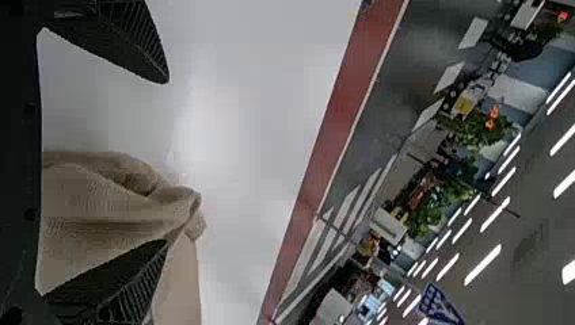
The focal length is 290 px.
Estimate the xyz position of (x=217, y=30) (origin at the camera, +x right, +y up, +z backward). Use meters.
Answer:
(-0.063, 0.118, -0.264)

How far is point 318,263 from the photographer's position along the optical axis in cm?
603.7

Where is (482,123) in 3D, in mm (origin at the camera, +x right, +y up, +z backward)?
(5270, 1018, -7895)

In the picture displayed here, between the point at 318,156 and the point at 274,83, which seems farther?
the point at 318,156

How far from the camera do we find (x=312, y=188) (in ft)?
10.782

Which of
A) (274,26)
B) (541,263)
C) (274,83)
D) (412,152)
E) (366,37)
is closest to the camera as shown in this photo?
(274,26)

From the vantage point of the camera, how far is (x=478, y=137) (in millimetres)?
7886

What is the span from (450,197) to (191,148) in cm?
1130.1

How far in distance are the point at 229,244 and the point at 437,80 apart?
6.074 m

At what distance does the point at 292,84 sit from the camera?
0.402m

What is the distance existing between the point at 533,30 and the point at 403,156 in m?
6.038

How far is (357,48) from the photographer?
2.315 meters

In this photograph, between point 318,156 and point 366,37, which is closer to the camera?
point 366,37

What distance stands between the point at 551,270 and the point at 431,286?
1851 millimetres

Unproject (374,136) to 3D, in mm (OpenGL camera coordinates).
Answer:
(1244, 361, -4187)

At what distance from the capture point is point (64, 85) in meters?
0.195

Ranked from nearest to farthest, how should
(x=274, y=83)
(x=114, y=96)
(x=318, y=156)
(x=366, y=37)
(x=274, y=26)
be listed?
1. (x=114, y=96)
2. (x=274, y=26)
3. (x=274, y=83)
4. (x=366, y=37)
5. (x=318, y=156)

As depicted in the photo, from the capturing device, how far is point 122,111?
0.775 ft

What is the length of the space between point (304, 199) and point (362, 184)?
7.545 ft

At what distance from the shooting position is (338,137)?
119.73 inches

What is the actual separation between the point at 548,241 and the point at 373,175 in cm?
273.4

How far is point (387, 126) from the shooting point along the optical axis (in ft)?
14.611

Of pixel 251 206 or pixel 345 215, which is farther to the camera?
pixel 345 215
